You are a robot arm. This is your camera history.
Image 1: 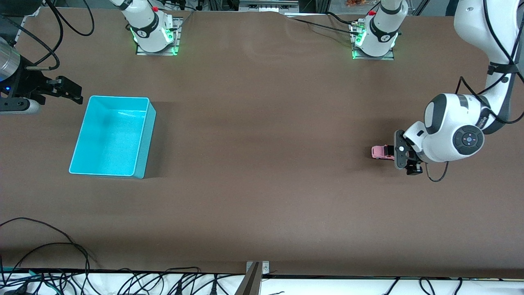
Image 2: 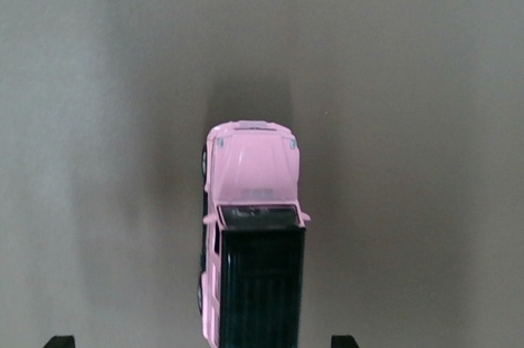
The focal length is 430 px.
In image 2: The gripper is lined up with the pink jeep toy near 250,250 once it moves 0.020 m to the right and 0.025 m up.
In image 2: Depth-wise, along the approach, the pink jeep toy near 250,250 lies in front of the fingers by 0.046 m.
